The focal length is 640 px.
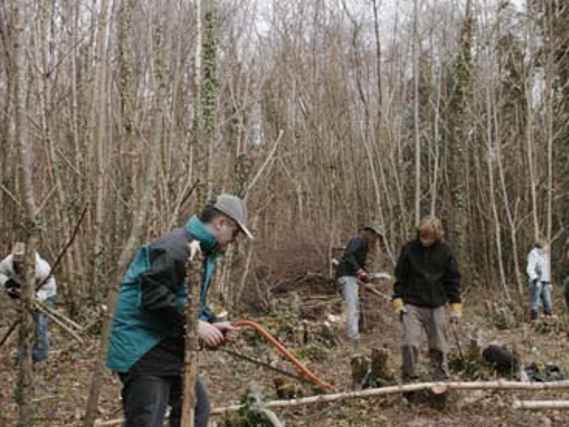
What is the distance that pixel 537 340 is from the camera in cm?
1156

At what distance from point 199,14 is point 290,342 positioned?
545cm

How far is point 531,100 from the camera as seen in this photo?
14.9m

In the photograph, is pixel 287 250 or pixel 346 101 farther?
pixel 346 101

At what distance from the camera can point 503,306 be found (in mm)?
14329

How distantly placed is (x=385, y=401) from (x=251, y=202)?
906 cm

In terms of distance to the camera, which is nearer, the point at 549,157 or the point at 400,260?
the point at 400,260

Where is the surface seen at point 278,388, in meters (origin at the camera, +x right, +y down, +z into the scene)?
(-0.06, 1.81, 6.50)

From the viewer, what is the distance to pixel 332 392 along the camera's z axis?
21.8 feet

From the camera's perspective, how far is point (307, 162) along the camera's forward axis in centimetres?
1814

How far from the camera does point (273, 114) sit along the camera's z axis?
1833 centimetres

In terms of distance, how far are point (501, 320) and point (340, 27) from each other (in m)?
9.72

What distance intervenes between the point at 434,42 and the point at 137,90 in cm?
1054

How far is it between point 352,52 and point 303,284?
748 centimetres

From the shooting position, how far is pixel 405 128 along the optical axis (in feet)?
64.2

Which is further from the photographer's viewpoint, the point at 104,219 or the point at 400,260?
the point at 104,219

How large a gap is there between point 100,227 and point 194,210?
6.03 feet

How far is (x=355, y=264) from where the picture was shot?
9833mm

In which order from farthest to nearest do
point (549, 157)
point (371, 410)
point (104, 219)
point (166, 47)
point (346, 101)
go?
point (346, 101), point (549, 157), point (104, 219), point (166, 47), point (371, 410)

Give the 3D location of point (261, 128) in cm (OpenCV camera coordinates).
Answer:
(-66, -242, 1858)

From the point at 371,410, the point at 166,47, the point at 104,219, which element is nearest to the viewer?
the point at 371,410

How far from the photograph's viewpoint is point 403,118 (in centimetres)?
1915

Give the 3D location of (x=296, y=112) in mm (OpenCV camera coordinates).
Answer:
(360, -2847, 18463)
